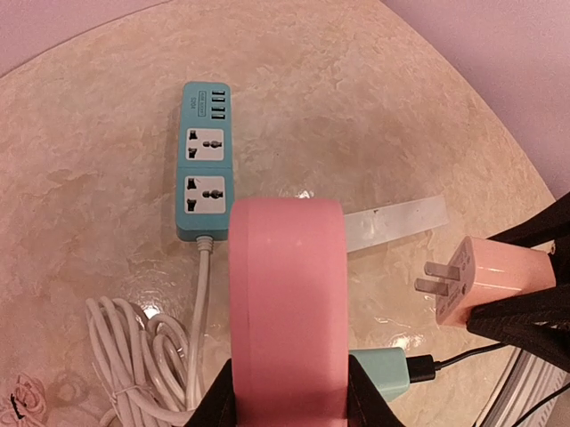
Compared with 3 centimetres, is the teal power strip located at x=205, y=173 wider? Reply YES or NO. YES
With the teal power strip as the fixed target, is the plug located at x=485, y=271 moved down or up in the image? up
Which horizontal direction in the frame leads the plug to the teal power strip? left
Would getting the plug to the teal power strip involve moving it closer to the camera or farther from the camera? farther
